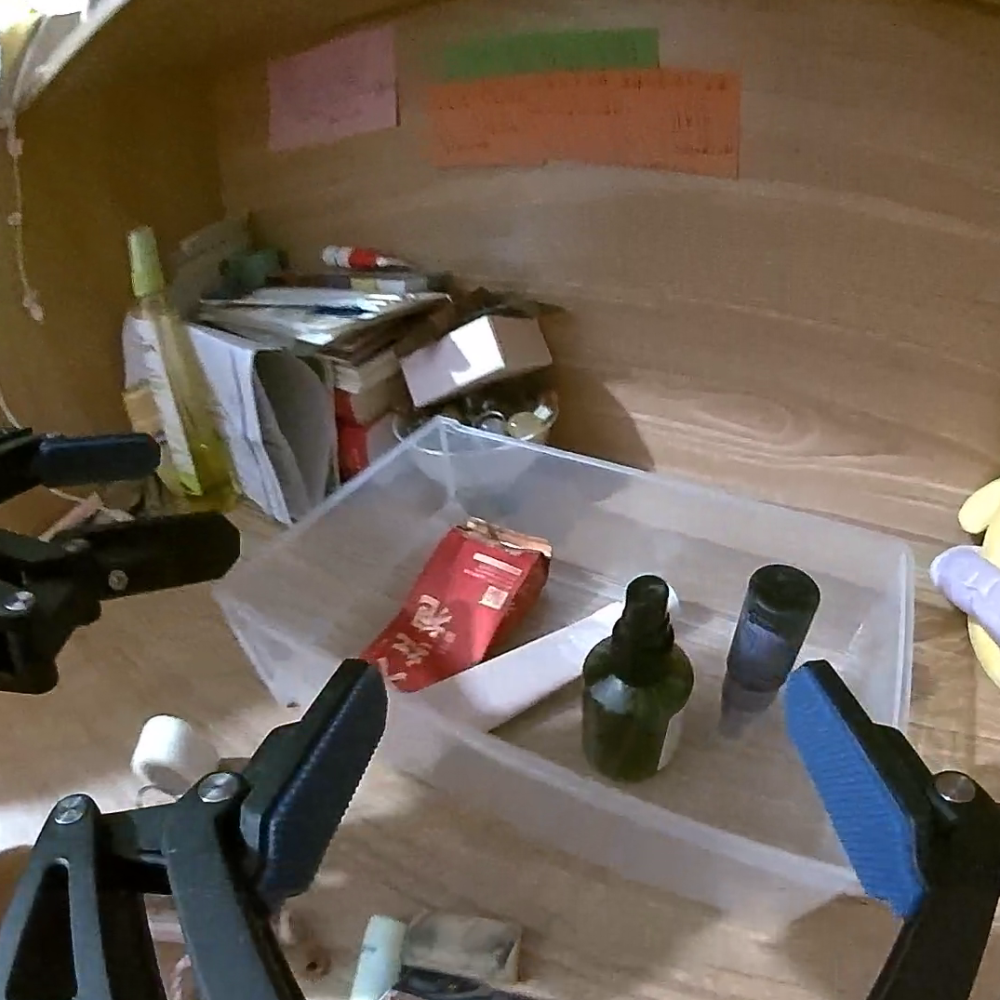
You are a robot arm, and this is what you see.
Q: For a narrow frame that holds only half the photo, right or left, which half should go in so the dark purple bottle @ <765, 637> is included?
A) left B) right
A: B
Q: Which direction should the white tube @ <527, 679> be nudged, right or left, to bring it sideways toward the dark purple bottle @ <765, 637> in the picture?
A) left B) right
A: B
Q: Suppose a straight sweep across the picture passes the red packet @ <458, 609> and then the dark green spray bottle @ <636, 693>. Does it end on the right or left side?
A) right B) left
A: A
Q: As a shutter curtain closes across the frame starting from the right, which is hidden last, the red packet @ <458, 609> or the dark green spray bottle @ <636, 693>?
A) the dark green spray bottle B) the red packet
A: B
